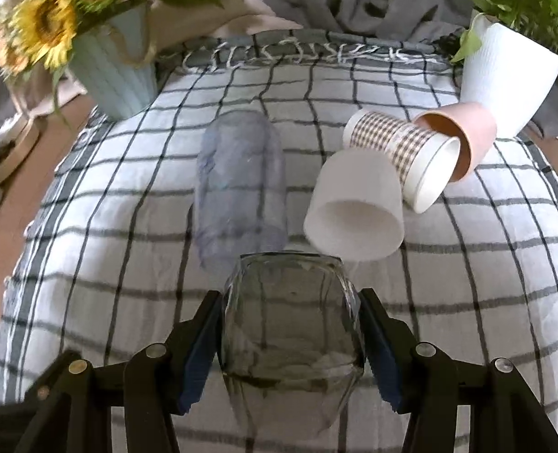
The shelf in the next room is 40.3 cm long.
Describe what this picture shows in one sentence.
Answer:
A black gripper is at a clear plastic cup over a white cloth with dark lines, with more cups lying nearby and potted plants at the back.
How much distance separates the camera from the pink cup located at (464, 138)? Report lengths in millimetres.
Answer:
195 millimetres
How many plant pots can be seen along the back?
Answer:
Two pots
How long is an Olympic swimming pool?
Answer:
An Olympic swimming pool is 50 metres long.
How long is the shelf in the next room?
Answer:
The shelf in the next room is 40.3 cm long.
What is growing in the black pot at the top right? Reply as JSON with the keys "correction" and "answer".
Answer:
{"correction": "The pot at the top right is white, not black.", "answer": "a green leafy plant"}
